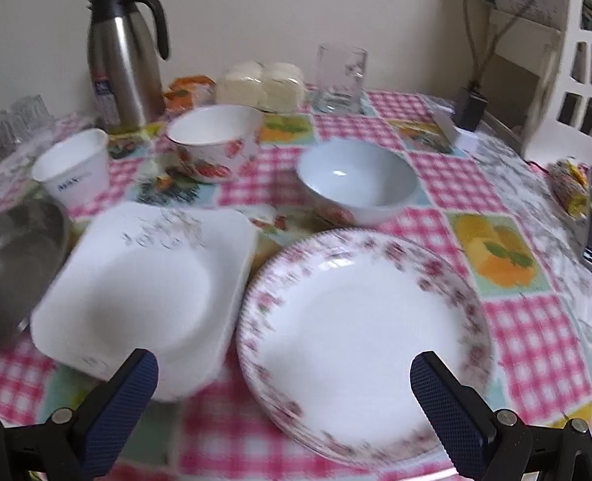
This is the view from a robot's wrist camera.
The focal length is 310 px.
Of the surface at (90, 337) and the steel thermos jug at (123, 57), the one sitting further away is the steel thermos jug at (123, 57).
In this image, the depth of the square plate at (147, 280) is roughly 23.0 centimeters.
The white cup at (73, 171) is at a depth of 26.6 centimeters.
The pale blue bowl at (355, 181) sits 30.5 centimeters from the camera.
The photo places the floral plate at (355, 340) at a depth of 20.2 centimeters.
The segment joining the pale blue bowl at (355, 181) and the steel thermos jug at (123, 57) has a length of 41.2 centimeters.
